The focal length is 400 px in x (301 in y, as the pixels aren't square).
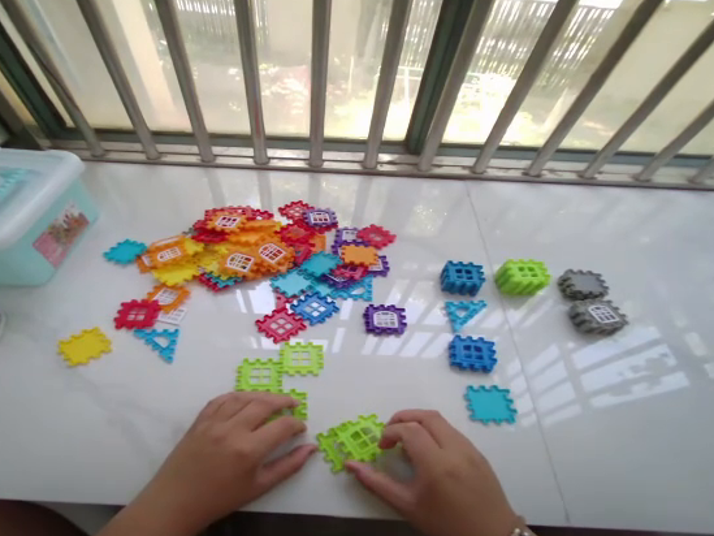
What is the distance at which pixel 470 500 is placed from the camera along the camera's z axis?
31.7cm

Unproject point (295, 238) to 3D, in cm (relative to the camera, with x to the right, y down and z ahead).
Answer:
(-9.2, -5.6, 59.3)

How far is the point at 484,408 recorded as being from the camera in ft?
1.461

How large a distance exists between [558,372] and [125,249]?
46.31 inches

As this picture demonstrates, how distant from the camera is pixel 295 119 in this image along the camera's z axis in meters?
4.031

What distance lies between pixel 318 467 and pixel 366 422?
74 millimetres

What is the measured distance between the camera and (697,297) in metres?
1.080

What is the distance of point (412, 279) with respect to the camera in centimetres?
117.2

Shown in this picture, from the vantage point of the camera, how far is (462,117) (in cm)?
400.3

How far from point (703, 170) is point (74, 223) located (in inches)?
42.07

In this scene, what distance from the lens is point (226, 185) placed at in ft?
2.532

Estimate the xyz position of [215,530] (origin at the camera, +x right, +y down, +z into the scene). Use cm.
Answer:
(-28.1, 69.0, 72.9)

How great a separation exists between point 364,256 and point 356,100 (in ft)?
23.638

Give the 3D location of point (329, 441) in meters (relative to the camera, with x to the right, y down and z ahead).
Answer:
(-0.029, 0.234, 0.395)

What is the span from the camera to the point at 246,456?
1.049ft

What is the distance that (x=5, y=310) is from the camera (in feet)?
1.546

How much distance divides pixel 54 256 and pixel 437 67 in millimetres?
665

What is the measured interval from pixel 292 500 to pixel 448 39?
77.7 cm
